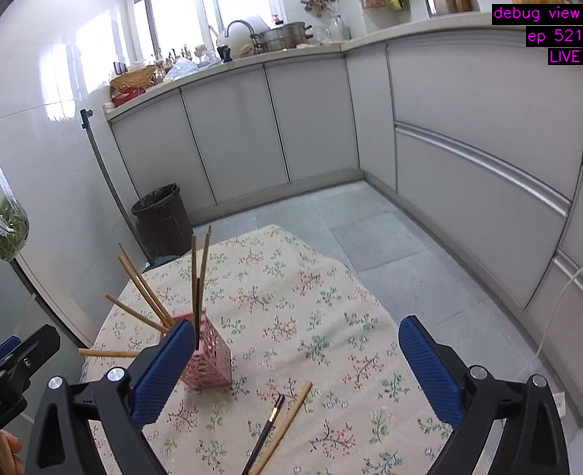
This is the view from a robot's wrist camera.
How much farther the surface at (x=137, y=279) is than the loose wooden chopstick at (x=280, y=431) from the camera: 6.6 centimeters.
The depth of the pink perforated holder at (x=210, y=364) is 28.8 centimeters.
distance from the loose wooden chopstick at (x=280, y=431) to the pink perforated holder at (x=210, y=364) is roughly 12.5 centimeters
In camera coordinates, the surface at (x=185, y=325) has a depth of 9.4 centimeters.
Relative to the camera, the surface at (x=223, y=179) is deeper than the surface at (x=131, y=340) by 83.5 centimeters.
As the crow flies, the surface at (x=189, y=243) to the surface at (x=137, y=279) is 89.8 centimeters.
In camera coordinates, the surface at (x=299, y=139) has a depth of 122.1 centimeters.
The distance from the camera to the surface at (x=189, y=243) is 116.7 centimeters.
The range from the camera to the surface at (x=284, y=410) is 27.4 centimeters.
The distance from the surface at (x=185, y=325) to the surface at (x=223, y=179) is 124.1 centimeters.
